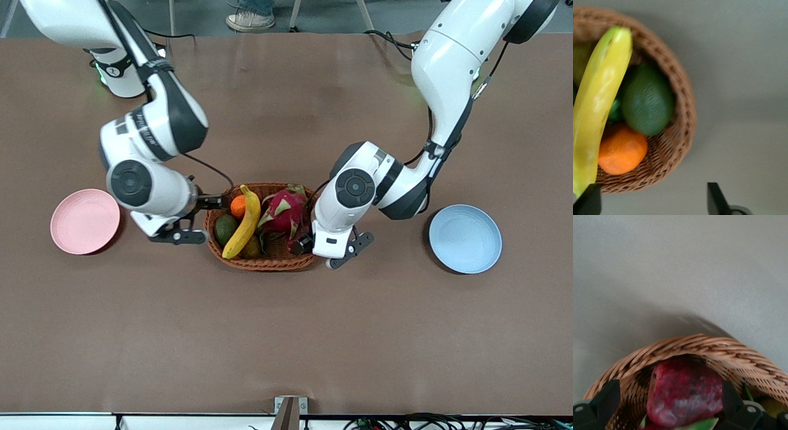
### Is it the case that the spot at pixel (726, 103) is closer to the camera than the spot at pixel (578, 65)? (Y/N)
N

### Measure the straight-line distance from the spot at pixel (722, 48) to the basket at (674, 134). Use a full sentence.
The distance separating the spot at pixel (722, 48) and the basket at (674, 134) is roughly 131 mm.

### depth of the basket at (674, 134)
Use a full sentence.
Measured from the camera, the basket at (674, 134) is 276 mm away.

